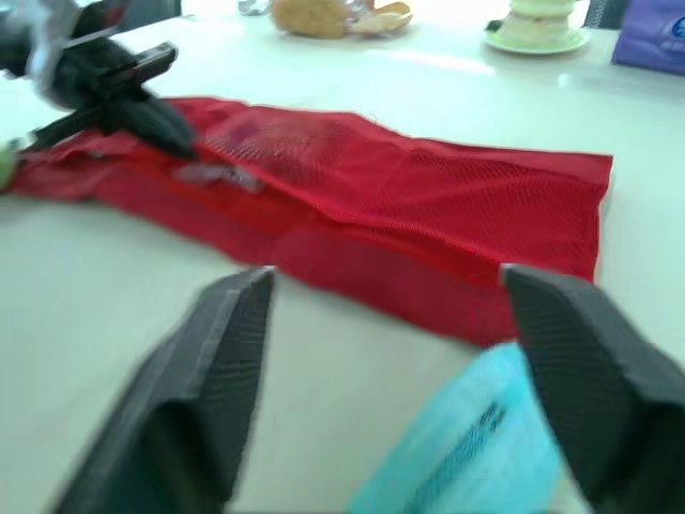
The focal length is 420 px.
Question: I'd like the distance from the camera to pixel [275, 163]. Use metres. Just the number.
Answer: 0.297

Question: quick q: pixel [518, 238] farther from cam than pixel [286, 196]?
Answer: nope

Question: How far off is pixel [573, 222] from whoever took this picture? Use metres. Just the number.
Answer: 0.240

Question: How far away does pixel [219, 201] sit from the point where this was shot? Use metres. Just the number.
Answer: 0.287

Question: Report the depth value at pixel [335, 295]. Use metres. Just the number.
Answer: 0.226

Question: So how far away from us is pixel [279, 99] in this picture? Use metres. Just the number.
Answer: 0.422

